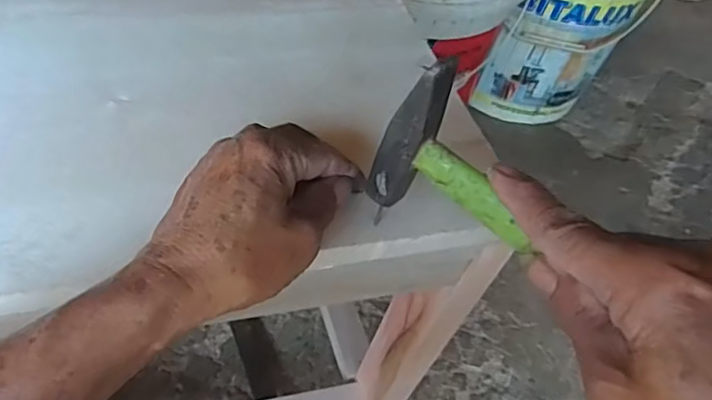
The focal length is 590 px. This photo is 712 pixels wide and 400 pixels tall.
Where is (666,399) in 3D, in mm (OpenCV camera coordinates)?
(102, 67, 215)

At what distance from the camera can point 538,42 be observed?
103.0cm

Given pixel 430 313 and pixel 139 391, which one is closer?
pixel 430 313

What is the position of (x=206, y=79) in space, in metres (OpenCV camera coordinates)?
(-0.111, -0.089, 0.418)

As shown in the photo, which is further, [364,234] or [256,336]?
[256,336]

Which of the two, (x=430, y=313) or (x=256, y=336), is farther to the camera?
(x=256, y=336)

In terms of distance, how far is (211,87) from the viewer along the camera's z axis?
412mm

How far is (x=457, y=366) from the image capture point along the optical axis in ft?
2.748

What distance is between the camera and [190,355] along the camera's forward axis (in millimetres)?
777

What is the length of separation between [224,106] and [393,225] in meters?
0.147

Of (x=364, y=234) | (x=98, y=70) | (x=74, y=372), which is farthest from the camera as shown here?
(x=98, y=70)

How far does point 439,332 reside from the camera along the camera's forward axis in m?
0.501

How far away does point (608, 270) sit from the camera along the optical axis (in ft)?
0.774

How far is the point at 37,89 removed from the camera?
0.377 meters

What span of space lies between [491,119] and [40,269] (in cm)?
97.5

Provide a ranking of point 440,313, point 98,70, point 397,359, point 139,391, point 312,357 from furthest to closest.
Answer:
point 312,357
point 139,391
point 397,359
point 440,313
point 98,70

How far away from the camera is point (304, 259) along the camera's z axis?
0.956 ft

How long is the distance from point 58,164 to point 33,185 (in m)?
0.021

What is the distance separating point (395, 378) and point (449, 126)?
0.270 metres

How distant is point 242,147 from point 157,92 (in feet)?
0.485

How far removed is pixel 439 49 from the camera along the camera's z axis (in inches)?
33.16

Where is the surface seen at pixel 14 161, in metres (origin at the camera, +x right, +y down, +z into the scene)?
(-0.212, -0.024, 0.337)

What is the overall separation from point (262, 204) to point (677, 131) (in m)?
1.159
